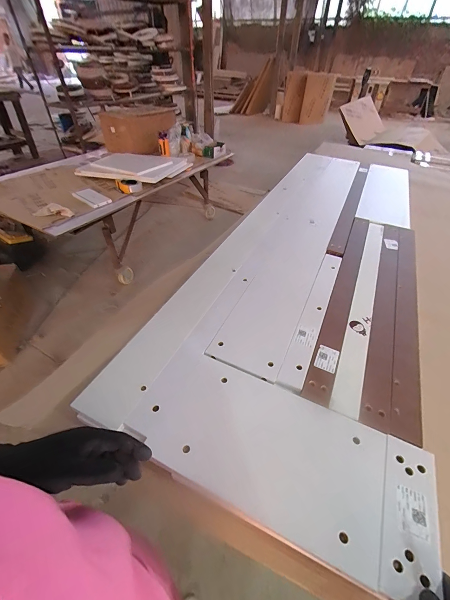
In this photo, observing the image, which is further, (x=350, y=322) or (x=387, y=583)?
(x=350, y=322)

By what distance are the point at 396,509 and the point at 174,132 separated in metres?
2.41

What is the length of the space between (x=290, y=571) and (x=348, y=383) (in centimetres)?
29.3

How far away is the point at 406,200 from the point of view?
1117 millimetres

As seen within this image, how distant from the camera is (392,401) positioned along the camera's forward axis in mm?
497

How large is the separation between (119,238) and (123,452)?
7.739 feet

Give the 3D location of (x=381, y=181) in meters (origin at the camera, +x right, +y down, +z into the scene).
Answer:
(0.705, -0.532, 1.252)

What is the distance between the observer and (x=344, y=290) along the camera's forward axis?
714mm

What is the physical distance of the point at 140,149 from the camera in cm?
245.3

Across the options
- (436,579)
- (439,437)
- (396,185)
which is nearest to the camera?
(436,579)

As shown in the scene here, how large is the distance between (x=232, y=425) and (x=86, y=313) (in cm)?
169.7

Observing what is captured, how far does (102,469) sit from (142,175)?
1892 mm

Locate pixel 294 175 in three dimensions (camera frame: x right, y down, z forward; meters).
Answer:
(0.321, -0.575, 1.278)

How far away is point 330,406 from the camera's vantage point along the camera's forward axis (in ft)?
1.61

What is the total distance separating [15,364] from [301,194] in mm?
1693

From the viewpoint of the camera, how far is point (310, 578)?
37.6 cm

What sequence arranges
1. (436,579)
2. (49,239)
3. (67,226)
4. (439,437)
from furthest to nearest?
1. (49,239)
2. (67,226)
3. (439,437)
4. (436,579)

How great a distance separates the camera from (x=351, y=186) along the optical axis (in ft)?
3.93

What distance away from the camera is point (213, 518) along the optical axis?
41.4 centimetres

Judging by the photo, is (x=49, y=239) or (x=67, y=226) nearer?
(x=67, y=226)

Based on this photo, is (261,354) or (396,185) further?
(396,185)

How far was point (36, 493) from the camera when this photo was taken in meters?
0.25

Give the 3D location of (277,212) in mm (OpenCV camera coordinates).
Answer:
(190, -318, 1012)
